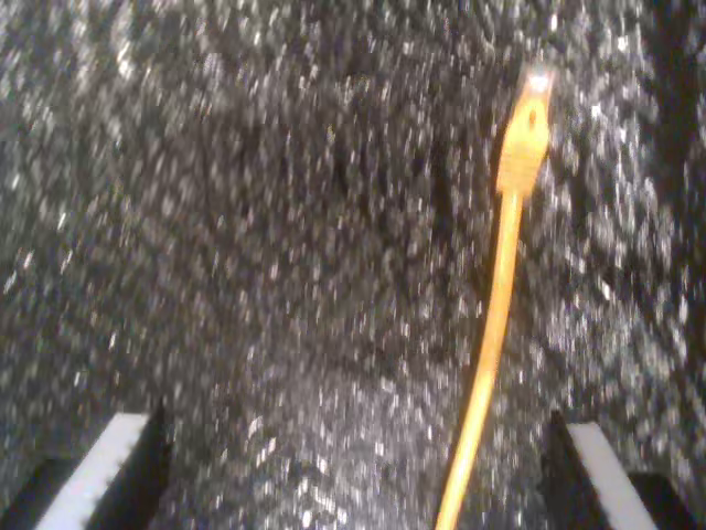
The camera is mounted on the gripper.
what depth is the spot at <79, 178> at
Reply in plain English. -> The depth at the spot at <79, 178> is 21.4 centimeters.
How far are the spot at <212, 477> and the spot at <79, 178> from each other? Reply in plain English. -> Taking depth into account, the spot at <212, 477> and the spot at <79, 178> are 11.0 centimeters apart.
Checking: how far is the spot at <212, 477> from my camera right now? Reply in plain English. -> Relative to the camera, the spot at <212, 477> sits at a depth of 23.5 centimeters.
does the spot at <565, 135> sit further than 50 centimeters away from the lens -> No
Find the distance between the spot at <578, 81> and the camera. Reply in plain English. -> Measured from the camera, the spot at <578, 81> is 20.7 centimeters away.
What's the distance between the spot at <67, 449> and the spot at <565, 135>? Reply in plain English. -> The actual distance between the spot at <67, 449> and the spot at <565, 135> is close to 19.5 centimeters.
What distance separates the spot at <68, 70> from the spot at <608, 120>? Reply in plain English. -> The spot at <68, 70> and the spot at <608, 120> sit about 16.7 centimeters from each other.
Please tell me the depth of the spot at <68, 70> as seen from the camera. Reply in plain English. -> The depth of the spot at <68, 70> is 20.8 centimeters.
